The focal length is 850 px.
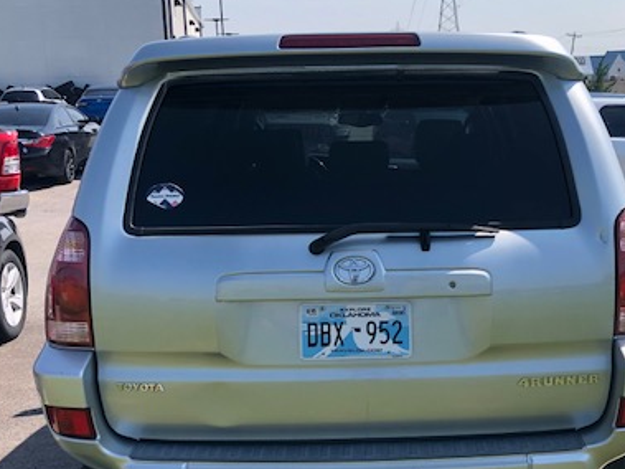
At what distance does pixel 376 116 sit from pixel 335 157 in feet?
0.67

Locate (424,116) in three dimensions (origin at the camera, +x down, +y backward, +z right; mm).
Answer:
(-408, -2933, 389)

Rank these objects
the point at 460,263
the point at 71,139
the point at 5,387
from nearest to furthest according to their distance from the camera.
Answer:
the point at 460,263, the point at 5,387, the point at 71,139

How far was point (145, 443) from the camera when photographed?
2739mm

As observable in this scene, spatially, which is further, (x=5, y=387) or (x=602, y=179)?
(x=5, y=387)

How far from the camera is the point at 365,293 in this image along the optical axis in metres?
2.59

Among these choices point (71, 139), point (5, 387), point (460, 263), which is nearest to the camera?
point (460, 263)

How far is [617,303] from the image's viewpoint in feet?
8.64

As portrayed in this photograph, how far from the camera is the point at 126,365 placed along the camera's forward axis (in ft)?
8.87

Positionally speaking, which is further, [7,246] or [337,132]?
[7,246]

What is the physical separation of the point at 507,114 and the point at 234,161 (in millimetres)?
951

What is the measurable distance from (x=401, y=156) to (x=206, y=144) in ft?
2.15

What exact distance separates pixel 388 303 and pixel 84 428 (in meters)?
1.03

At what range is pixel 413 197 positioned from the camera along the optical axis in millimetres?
2794

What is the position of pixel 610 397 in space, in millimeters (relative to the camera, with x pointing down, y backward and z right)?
(527, -2654, 969)

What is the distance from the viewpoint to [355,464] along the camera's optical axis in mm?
2566

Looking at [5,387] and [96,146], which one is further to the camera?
[5,387]

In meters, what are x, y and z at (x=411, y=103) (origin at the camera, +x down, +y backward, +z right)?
(-0.45, -2.91, 0.34)

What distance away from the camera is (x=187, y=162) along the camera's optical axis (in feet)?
9.49

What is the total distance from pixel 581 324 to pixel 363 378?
71 centimetres

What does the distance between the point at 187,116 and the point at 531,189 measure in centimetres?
119

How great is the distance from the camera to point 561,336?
261 cm

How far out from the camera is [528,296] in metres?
2.58
